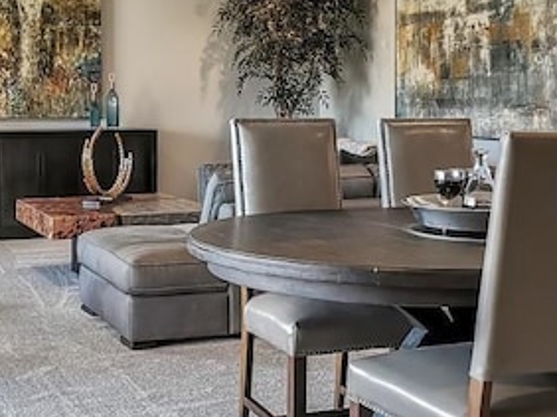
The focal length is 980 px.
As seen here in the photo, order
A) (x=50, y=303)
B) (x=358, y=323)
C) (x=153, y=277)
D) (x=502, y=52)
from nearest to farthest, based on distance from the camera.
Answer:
(x=358, y=323) → (x=153, y=277) → (x=50, y=303) → (x=502, y=52)

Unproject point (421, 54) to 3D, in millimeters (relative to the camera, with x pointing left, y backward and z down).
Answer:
(-1071, -7329, -1154)

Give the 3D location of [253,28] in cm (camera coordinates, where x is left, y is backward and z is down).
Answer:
(20, -797, -147)

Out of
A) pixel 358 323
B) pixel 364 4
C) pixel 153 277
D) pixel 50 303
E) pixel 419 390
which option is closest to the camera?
pixel 419 390

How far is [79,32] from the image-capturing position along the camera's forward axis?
7.90m

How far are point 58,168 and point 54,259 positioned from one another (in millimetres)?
1197

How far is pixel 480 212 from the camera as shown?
103 inches

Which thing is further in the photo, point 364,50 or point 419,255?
point 364,50

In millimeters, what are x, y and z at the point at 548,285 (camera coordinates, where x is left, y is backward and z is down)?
(-566, -2105, 160)

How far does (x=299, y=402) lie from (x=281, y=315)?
0.26 meters

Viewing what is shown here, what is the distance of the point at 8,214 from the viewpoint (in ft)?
24.2

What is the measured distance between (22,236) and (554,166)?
5955 millimetres

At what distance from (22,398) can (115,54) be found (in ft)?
16.3

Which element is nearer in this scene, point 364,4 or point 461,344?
point 461,344

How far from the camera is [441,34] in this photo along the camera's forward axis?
7077mm

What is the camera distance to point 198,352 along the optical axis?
166 inches

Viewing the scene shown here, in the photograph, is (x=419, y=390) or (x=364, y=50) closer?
(x=419, y=390)

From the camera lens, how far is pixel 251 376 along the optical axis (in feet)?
11.6

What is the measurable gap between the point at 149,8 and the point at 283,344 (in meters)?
5.74

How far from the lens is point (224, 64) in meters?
8.52

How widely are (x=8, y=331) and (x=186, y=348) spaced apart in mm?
886

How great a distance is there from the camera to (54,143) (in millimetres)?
7492

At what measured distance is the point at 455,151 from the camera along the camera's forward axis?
3.67 metres
